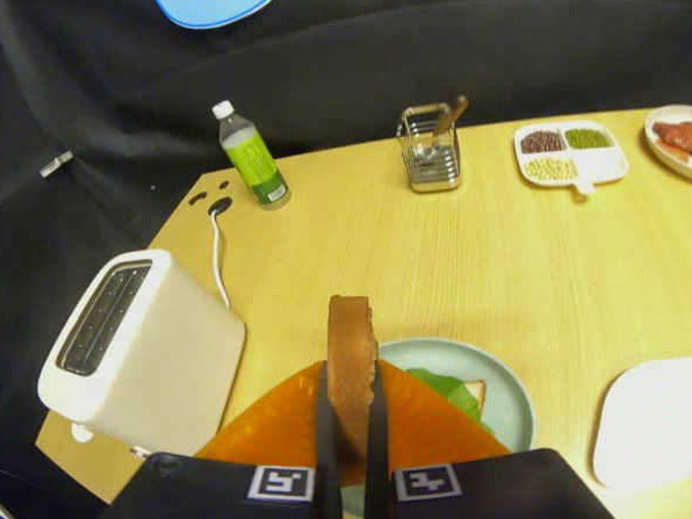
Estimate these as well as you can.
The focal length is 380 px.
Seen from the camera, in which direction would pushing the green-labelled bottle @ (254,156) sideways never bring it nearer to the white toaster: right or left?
right
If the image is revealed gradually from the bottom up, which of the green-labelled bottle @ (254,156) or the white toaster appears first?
the white toaster
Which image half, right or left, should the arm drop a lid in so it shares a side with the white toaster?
left
